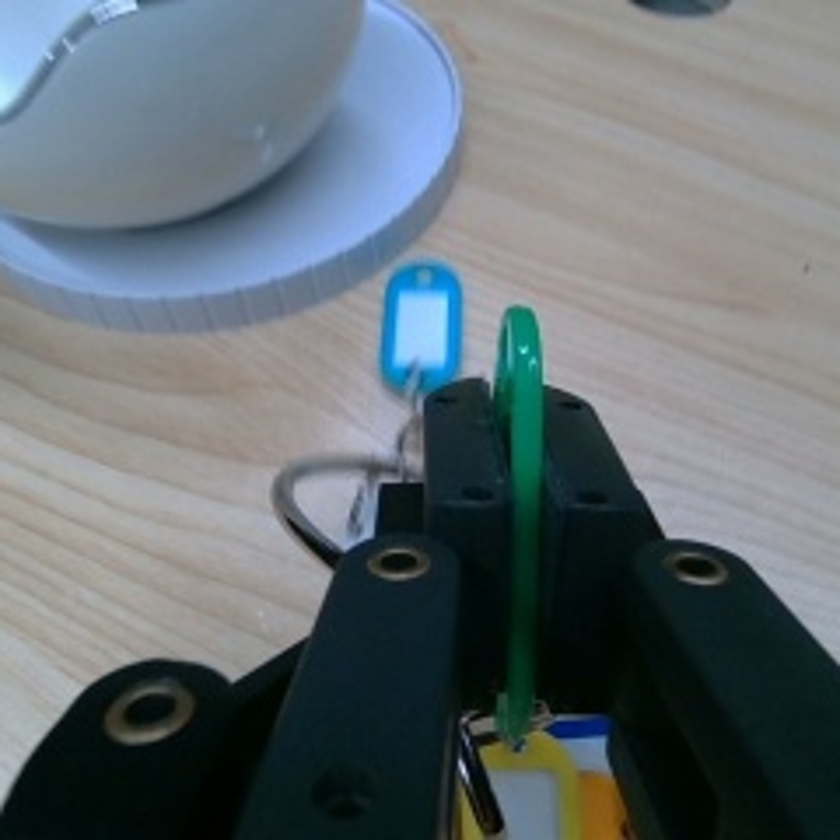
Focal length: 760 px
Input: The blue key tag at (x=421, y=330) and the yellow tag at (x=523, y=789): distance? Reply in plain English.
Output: The vector from the blue key tag at (x=421, y=330) to the yellow tag at (x=523, y=789) has a length of 11.3 cm.
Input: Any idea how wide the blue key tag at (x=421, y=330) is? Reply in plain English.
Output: The estimated width of the blue key tag at (x=421, y=330) is 2.1 cm.
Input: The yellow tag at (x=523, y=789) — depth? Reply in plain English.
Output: From where the picture was taken, the yellow tag at (x=523, y=789) is about 15.7 cm away.
